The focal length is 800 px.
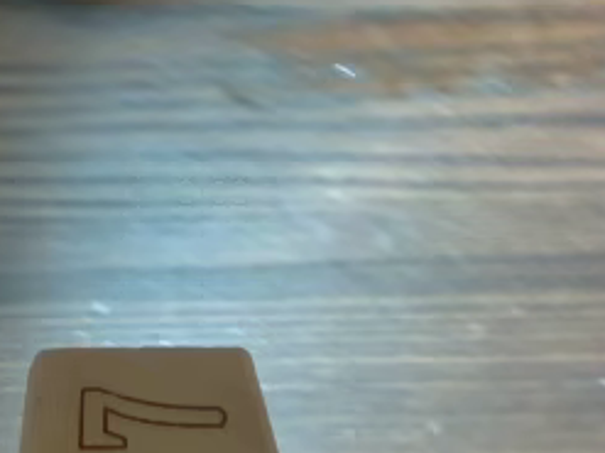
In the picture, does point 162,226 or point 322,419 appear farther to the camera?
point 322,419

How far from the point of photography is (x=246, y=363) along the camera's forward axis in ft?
0.333

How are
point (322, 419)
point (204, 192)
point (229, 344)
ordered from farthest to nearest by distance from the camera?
point (322, 419), point (229, 344), point (204, 192)

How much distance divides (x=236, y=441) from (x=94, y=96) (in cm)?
8.4

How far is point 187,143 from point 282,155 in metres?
0.019

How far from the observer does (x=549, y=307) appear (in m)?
0.199

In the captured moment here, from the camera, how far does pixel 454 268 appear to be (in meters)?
0.187

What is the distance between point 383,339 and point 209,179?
6.4cm

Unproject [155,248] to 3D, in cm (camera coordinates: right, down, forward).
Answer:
(-3.2, 0.5, 17.2)

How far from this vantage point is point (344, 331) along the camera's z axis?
196mm

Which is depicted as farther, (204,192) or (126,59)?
(204,192)

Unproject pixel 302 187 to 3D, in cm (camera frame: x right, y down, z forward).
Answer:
(-0.1, -0.8, 16.8)

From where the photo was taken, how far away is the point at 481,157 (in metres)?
0.170

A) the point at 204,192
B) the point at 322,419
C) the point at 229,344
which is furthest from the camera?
the point at 322,419

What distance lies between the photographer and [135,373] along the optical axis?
9.4cm

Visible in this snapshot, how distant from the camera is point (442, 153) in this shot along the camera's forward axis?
16.8 centimetres

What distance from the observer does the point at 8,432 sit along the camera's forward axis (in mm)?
204

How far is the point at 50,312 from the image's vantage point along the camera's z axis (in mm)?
179

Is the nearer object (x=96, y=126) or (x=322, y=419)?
(x=96, y=126)

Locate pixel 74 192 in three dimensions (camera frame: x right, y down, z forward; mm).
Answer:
(-47, -7, 160)

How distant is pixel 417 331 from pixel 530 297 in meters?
0.026

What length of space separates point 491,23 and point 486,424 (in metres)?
0.116

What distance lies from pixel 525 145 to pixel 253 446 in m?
0.103
